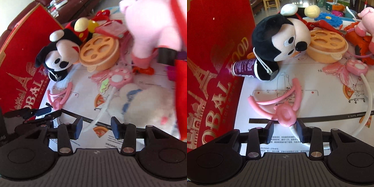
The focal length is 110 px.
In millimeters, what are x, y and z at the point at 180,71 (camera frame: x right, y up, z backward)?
(73, 19, -68)

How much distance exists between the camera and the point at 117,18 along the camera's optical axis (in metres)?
0.32

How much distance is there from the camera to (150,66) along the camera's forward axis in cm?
20.8

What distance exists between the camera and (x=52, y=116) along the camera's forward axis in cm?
24.1

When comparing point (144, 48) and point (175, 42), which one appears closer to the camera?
point (175, 42)

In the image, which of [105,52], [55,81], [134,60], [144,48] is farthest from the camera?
[55,81]

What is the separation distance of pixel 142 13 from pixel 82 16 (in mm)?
1457

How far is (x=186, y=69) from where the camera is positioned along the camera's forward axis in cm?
6.3

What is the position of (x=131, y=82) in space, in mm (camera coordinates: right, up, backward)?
(81, 23, -217)

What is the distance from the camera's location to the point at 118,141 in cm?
18.6

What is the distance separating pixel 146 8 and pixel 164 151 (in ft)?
0.50

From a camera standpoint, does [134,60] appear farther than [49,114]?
No

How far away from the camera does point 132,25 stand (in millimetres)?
118

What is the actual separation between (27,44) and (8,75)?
114mm

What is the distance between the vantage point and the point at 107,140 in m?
0.20

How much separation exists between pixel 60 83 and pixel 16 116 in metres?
0.17

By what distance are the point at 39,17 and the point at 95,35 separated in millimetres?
205

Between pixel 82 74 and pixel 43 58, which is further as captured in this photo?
pixel 82 74

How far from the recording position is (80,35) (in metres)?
0.26

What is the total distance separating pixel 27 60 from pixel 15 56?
47 millimetres

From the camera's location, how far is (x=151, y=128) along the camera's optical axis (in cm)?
8.0

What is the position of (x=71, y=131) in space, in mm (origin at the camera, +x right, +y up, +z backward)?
(-21, -37, -99)

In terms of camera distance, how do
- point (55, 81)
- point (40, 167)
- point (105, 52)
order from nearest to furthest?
point (40, 167) → point (105, 52) → point (55, 81)
